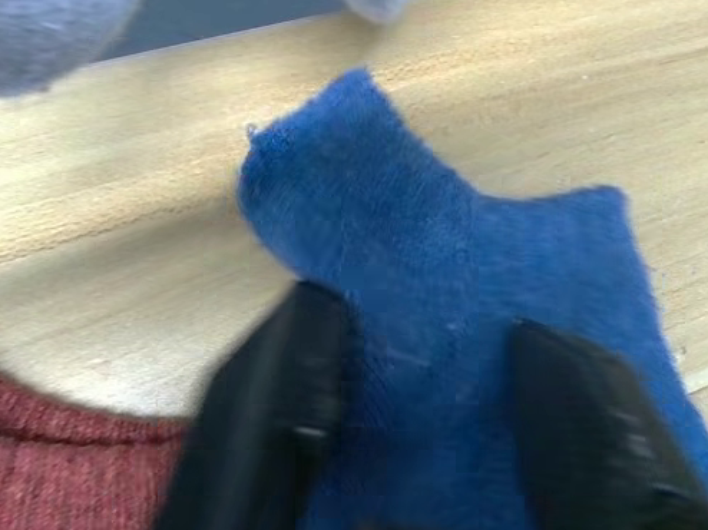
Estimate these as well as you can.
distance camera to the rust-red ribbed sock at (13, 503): 9.3 cm
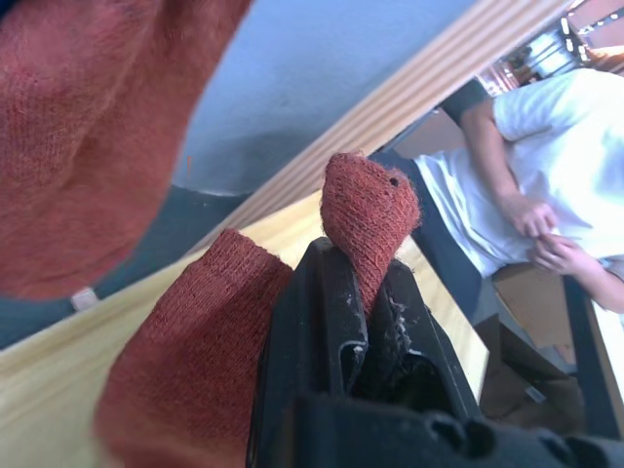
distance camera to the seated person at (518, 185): 83.2 cm
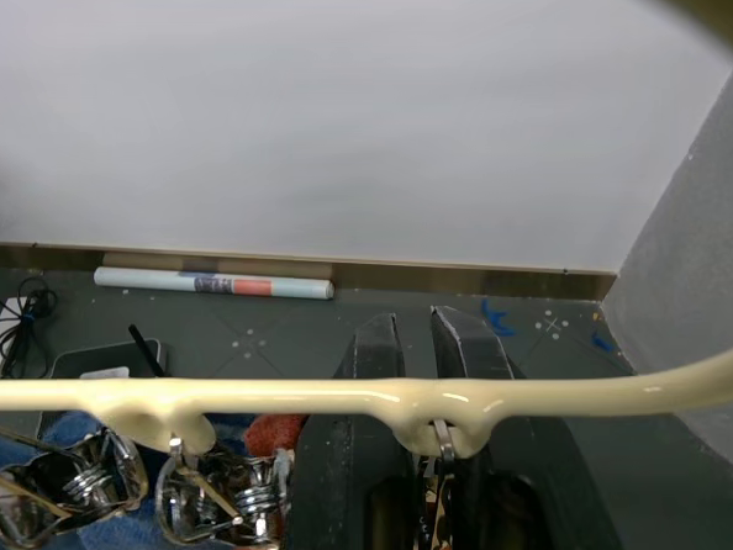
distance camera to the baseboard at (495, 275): 100.7 cm
